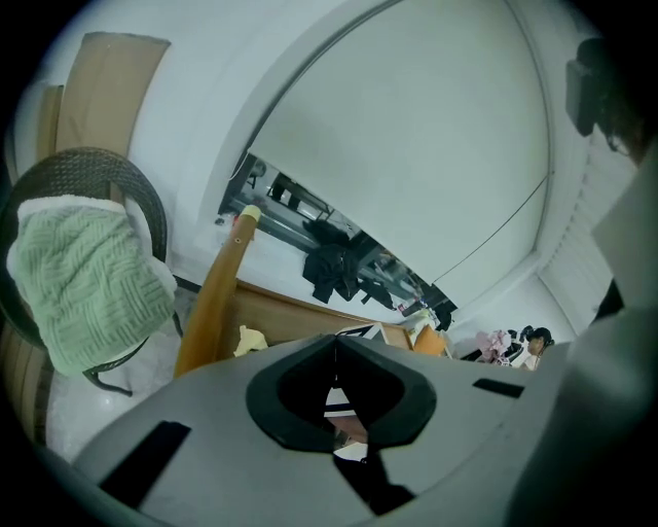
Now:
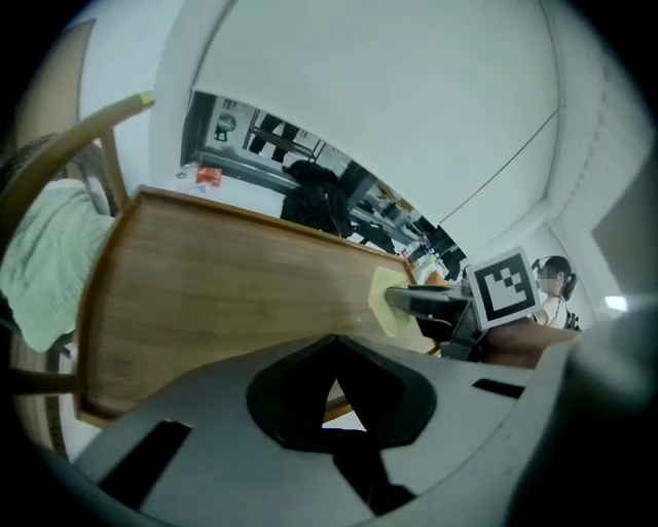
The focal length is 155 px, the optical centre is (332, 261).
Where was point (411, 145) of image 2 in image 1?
[417, 224]
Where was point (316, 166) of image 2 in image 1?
[332, 227]
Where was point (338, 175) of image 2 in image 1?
[350, 237]
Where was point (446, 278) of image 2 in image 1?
[438, 329]
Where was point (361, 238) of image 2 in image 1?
[365, 294]
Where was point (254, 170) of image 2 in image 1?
[282, 227]
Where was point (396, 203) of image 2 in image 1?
[396, 260]
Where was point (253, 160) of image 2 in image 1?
[280, 214]
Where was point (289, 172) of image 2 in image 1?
[310, 230]
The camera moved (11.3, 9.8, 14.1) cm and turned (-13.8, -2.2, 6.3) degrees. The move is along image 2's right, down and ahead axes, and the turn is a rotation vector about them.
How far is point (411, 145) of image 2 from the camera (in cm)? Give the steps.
Same point in image 1: (417, 224)
Lens distortion: too large to triangulate
Depth ≈ 61.3 cm
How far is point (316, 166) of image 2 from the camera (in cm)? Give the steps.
Same point in image 1: (332, 227)
Lens distortion: too large to triangulate
Depth ≈ 90.6 cm
